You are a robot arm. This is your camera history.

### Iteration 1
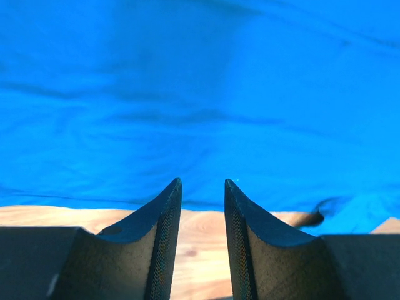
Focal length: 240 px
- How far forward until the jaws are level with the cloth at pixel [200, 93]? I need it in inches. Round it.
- 4 inches

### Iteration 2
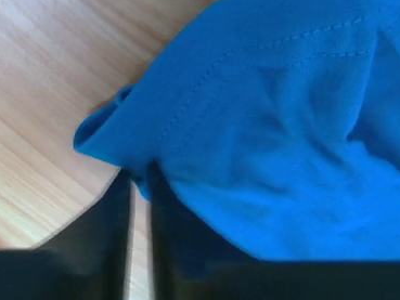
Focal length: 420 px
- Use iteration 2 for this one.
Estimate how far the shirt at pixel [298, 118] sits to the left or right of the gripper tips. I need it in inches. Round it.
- right: 2 inches

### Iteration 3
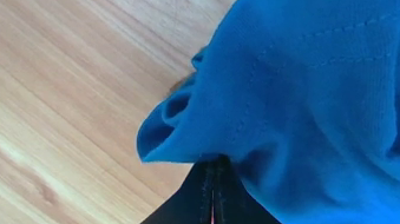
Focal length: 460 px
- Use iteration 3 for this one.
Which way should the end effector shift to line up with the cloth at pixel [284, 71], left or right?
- right
